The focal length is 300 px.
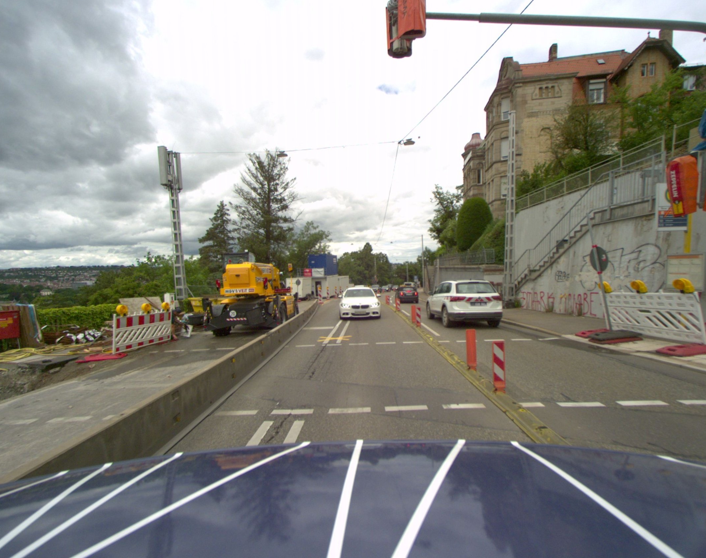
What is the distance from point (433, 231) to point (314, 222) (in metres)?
23.7

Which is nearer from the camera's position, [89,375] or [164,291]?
[89,375]

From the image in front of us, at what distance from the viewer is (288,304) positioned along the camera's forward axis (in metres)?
11.7

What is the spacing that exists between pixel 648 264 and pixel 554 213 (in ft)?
23.5

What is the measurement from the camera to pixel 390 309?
1957 centimetres

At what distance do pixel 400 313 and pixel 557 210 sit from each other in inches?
362

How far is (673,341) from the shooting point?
575 cm

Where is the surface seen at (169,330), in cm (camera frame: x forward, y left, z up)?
(960, 576, -162)

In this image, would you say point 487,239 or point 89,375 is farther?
point 487,239

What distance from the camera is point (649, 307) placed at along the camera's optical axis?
6.12 metres

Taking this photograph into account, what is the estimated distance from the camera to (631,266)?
8599 mm

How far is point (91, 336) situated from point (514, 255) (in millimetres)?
20019

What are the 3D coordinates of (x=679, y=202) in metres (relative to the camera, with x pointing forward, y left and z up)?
(5.16, -5.70, 1.34)

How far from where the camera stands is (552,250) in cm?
1447

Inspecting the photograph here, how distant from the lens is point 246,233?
3567 cm

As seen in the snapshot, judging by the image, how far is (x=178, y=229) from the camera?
1676 cm

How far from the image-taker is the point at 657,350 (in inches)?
243

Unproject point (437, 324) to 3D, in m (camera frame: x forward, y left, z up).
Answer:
(11.86, -3.38, -1.83)

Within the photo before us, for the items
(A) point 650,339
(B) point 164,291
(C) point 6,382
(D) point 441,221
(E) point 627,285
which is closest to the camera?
(A) point 650,339

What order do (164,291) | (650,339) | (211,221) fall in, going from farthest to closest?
(211,221) → (164,291) → (650,339)

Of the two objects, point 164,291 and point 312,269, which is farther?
point 312,269

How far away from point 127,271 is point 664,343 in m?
67.0

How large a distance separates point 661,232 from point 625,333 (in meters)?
2.43
